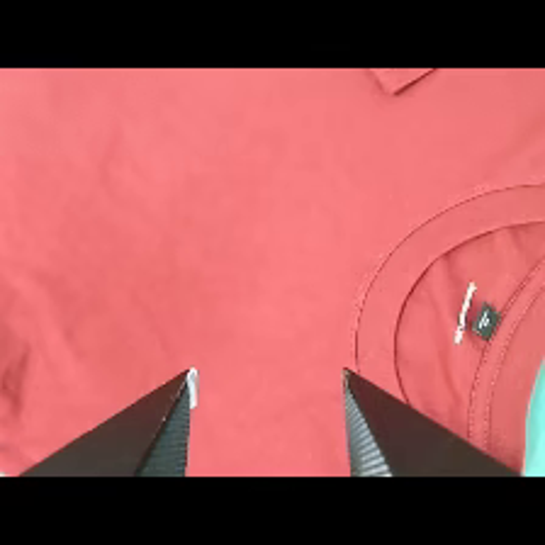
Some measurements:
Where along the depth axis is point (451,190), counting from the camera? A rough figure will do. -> Seen from the camera, point (451,190) lies at a depth of 35 centimetres.
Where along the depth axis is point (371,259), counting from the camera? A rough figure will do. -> Seen from the camera, point (371,259) lies at a depth of 37 centimetres.
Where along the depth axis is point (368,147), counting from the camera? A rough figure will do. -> Seen from the camera, point (368,147) lies at a depth of 37 centimetres.
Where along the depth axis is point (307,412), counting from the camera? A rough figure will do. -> Seen from the camera, point (307,412) lies at a depth of 38 centimetres.
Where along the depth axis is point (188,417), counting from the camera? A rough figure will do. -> Seen from the camera, point (188,417) lies at a depth of 16 centimetres.
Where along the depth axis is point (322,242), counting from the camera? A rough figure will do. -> Seen from the camera, point (322,242) lies at a depth of 37 centimetres.
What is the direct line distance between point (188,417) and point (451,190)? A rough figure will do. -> From point (188,417) to point (451,190) it is 27 centimetres.
